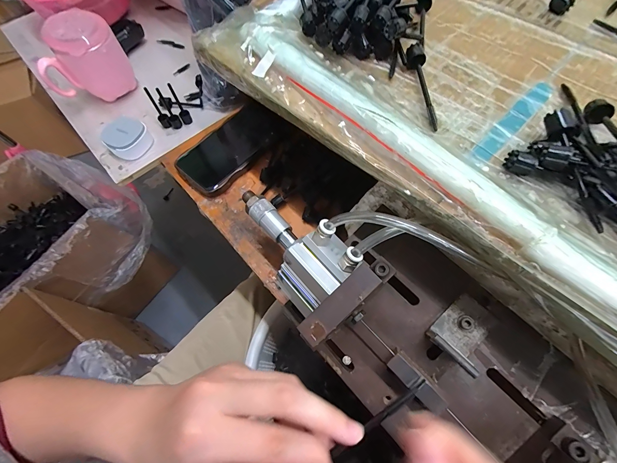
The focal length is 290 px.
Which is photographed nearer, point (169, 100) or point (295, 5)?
point (295, 5)

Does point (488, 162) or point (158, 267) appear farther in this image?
point (158, 267)

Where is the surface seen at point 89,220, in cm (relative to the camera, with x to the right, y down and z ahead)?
(-51.2, -2.5, 67.8)

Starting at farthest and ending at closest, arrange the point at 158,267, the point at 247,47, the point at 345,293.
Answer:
the point at 158,267
the point at 247,47
the point at 345,293

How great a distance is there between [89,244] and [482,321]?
81.0cm

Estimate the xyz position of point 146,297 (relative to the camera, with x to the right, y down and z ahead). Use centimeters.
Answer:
(-57.0, 23.3, 102.2)

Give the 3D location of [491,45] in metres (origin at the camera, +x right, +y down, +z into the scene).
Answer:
(0.169, -0.171, 0.268)

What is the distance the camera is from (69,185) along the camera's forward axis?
717 mm

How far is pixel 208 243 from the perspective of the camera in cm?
107.3

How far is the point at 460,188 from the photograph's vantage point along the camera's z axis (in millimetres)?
190

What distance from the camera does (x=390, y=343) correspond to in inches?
10.24

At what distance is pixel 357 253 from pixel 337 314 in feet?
0.159

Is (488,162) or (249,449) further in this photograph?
(488,162)

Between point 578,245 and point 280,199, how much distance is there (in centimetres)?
27.2

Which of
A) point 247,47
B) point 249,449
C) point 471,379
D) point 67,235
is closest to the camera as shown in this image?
point 249,449

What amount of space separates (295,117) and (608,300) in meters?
0.240

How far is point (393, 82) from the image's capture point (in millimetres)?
253

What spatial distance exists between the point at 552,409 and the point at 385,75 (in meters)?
0.301

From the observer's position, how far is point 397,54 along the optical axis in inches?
10.22

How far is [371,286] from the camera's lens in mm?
210

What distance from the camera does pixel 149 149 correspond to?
0.413 meters

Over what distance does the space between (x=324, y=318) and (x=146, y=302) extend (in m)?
1.013

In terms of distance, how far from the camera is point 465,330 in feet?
0.802
